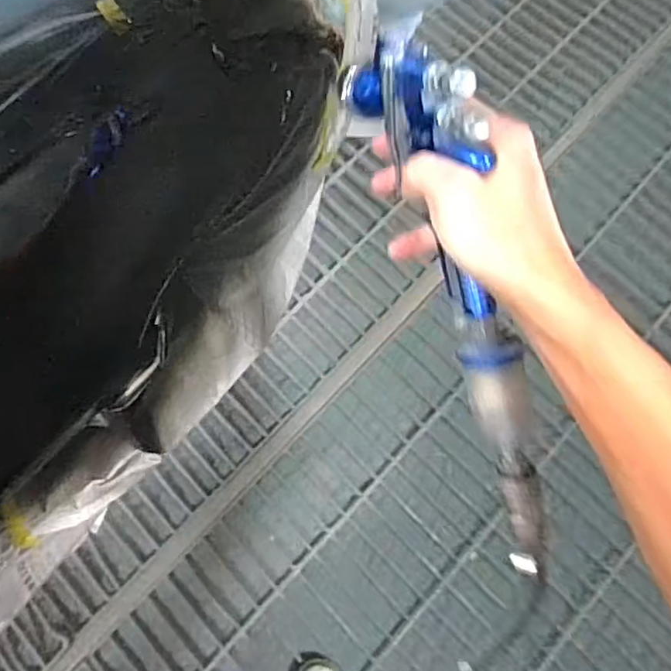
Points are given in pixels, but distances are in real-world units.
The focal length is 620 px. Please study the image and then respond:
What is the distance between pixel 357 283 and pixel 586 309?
937 millimetres

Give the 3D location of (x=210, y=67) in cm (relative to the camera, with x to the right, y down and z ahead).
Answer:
(-10.5, -22.3, 47.5)

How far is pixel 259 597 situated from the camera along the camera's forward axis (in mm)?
1145

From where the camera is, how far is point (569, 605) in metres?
1.18

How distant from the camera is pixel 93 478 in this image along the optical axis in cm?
64.8

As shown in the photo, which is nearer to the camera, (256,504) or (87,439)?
(87,439)

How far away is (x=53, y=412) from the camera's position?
0.54 metres

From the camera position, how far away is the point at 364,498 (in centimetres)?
119.5

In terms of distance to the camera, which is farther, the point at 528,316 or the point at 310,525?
the point at 310,525

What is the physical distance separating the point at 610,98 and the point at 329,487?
0.97m

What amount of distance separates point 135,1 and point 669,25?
1.36 meters

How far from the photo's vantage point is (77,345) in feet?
1.72

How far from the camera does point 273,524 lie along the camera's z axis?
3.832 ft

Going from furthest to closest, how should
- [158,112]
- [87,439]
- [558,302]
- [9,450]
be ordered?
[87,439], [9,450], [158,112], [558,302]

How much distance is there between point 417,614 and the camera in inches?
45.79

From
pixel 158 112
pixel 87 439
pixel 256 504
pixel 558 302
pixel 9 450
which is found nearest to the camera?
pixel 558 302

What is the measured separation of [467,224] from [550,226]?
43 millimetres

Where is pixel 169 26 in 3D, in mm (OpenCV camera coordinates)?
(-131, -243, 439)

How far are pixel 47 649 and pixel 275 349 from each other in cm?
63.3

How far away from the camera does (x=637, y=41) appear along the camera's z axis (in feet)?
4.48

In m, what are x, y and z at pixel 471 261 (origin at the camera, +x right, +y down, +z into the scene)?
(0.066, -0.041, 0.332)

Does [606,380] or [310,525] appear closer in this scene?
[606,380]

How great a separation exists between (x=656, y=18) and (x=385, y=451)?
108.7 centimetres
